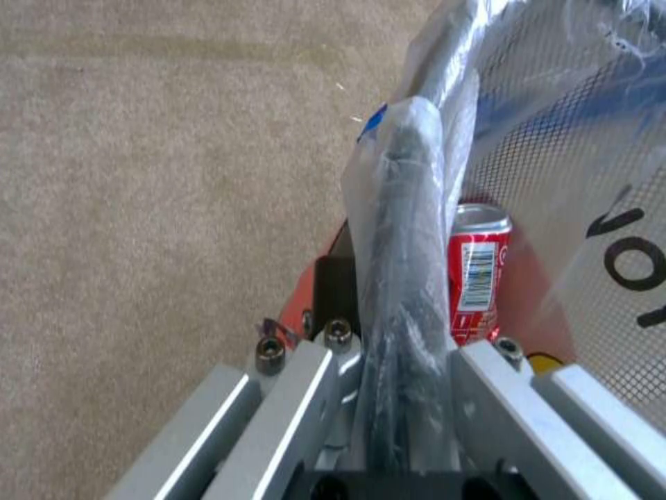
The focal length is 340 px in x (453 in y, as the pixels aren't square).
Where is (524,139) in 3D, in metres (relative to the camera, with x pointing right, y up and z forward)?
(0.106, 0.045, 0.186)

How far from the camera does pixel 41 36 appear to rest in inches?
19.31

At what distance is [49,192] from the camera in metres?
0.404

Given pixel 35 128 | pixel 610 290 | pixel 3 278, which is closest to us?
pixel 610 290

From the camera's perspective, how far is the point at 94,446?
32.1 centimetres

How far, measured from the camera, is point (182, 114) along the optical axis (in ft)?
1.653

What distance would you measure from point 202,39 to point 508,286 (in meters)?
0.571

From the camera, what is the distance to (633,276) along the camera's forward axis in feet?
0.607

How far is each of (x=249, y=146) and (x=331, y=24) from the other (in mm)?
323

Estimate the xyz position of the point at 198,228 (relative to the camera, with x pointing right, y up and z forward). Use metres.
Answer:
(-0.174, 0.020, 0.439)

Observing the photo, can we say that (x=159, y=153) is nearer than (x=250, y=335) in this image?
No

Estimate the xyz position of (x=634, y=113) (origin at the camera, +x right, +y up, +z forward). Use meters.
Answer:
(0.144, 0.048, 0.160)

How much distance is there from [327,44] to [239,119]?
0.811 feet

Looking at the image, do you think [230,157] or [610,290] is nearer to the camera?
[610,290]

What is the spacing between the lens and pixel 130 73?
1.666ft

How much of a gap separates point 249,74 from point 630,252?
0.547m

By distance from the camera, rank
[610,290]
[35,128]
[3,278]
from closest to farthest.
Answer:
[610,290] → [3,278] → [35,128]

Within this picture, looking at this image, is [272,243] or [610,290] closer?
[610,290]

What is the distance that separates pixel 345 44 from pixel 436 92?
643 mm

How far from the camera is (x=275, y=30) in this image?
0.644m

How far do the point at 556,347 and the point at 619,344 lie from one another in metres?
0.032

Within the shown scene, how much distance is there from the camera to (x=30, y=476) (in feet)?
0.986

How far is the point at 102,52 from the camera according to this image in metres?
0.510
